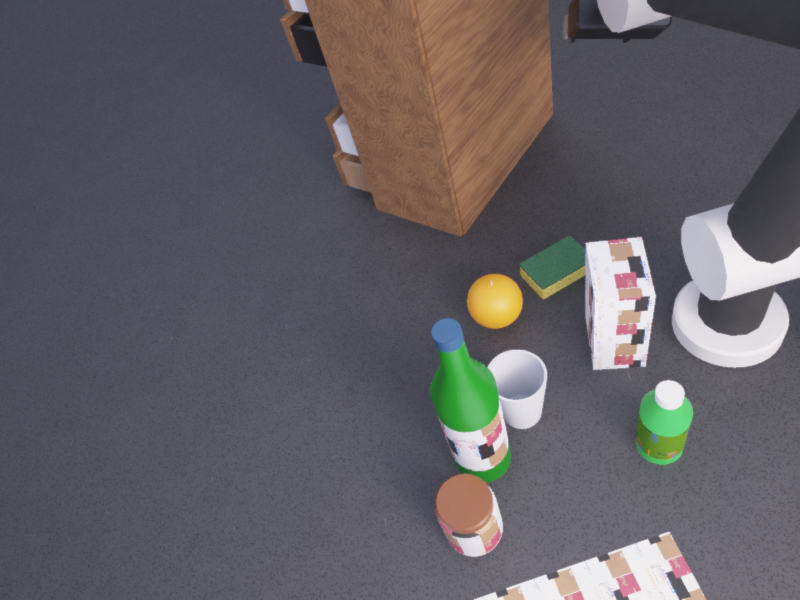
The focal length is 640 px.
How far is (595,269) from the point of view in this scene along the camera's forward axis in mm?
813

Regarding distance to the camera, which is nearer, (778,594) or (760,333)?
(778,594)

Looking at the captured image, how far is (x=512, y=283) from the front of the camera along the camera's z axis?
3.127 feet

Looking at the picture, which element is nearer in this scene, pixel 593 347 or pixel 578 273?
pixel 593 347

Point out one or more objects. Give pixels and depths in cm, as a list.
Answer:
- bottle [468, 406]: 69.5 cm

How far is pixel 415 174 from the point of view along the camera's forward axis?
3.479 feet

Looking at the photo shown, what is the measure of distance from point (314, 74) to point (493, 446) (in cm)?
111.8

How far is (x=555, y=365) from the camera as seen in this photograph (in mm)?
927

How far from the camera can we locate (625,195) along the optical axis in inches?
43.19

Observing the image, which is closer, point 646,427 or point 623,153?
point 646,427

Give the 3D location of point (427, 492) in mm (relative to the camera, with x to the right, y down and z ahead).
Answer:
(37, 257, 854)

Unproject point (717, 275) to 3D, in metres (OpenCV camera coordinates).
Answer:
(0.374, -0.029, 0.751)

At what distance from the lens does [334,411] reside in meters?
0.963

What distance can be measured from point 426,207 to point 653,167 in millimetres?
406

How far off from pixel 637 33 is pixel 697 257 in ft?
1.232

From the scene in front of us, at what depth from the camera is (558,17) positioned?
1.475 metres

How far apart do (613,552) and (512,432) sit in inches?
7.69

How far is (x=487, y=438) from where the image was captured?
0.751 metres
